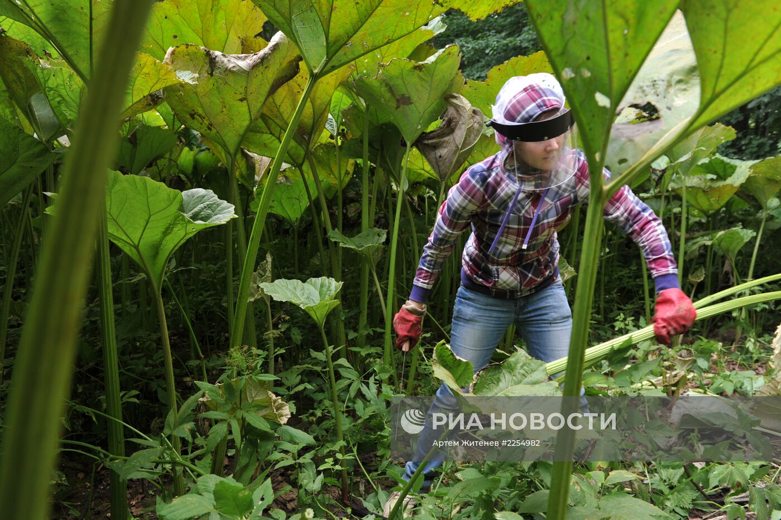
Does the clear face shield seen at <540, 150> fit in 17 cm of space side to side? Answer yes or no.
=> no
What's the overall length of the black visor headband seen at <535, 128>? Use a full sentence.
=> Measured end to end, the black visor headband seen at <535, 128> is approximately 26 cm.
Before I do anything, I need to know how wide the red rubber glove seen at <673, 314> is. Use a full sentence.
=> The true width of the red rubber glove seen at <673, 314> is 11 cm.
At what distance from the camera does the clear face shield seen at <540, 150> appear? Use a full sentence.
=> The distance from the camera to the clear face shield seen at <540, 150> is 225 cm.
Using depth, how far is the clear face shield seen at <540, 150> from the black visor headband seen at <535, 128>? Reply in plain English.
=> Straight-line distance, the clear face shield seen at <540, 150> to the black visor headband seen at <535, 128>: 9 cm.
